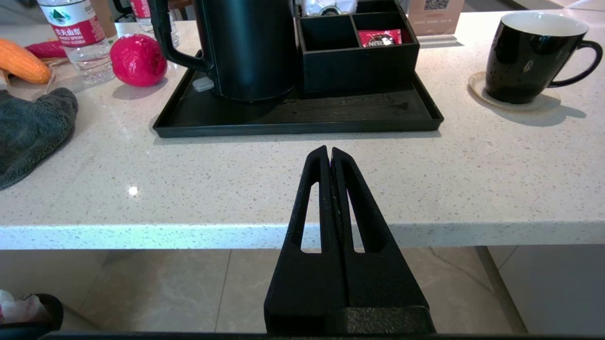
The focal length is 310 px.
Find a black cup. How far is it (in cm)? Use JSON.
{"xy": [536, 43], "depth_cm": 35.4}
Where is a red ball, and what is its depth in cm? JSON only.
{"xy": [135, 55], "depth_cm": 43.8}
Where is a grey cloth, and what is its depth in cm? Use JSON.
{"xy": [36, 122], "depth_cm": 37.4}
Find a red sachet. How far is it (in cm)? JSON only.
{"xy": [375, 38], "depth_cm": 46.8}
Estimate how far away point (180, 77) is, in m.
0.509
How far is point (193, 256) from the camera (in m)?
1.216
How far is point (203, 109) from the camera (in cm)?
43.1
